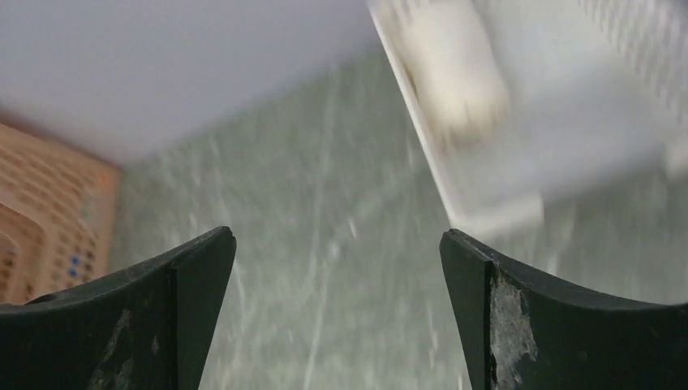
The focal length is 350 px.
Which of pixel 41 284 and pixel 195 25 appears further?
pixel 41 284

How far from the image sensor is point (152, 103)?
54.2 cm

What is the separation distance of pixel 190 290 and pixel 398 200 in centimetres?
30.9

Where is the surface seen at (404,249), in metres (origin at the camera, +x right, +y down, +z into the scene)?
(0.058, 0.059, 0.378)

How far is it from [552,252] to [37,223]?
696 mm

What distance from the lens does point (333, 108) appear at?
491 millimetres

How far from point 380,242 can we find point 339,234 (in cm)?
5.4

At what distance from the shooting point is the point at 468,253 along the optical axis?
0.11 metres

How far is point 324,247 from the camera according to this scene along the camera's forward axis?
0.42 meters

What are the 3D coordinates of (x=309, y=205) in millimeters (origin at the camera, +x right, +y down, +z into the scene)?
(-52, 15, 452)

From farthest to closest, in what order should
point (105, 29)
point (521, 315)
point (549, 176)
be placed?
1. point (105, 29)
2. point (549, 176)
3. point (521, 315)

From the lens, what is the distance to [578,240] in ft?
1.02

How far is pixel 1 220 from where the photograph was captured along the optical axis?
558mm

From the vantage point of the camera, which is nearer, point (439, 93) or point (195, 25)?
point (439, 93)

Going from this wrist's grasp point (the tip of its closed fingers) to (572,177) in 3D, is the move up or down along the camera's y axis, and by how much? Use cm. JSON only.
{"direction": "up", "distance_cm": 3.4}

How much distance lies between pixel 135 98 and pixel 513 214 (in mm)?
544

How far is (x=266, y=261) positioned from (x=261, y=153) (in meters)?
0.16

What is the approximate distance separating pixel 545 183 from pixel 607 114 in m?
0.09

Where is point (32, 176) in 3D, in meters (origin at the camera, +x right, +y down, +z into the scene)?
(-0.497, -0.026, 0.545)

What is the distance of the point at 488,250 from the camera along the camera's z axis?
11.1 centimetres

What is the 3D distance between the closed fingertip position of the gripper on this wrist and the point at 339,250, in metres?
0.27

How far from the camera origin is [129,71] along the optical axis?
1.582 feet

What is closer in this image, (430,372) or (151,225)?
(430,372)

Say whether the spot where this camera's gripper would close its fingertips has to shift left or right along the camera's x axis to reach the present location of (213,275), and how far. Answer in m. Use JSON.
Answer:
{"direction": "left", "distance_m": 0.044}

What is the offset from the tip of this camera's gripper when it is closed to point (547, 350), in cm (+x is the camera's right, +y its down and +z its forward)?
(4.5, 1.2, -8.0)

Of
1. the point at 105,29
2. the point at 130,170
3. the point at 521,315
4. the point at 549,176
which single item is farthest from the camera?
the point at 130,170

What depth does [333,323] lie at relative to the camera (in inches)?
15.09
